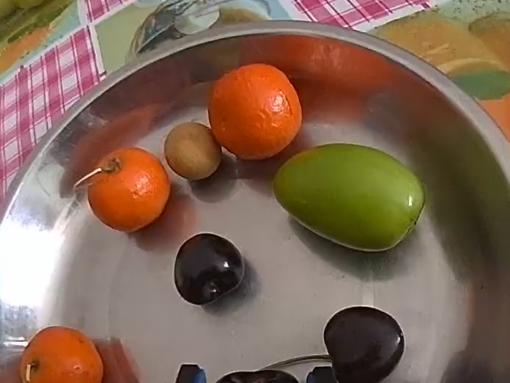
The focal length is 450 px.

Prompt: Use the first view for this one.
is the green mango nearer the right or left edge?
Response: Right

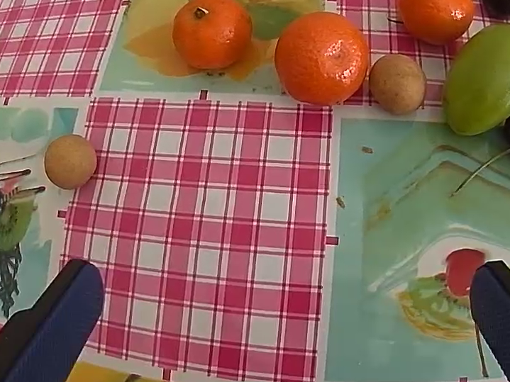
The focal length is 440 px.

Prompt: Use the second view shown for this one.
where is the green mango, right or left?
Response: Right

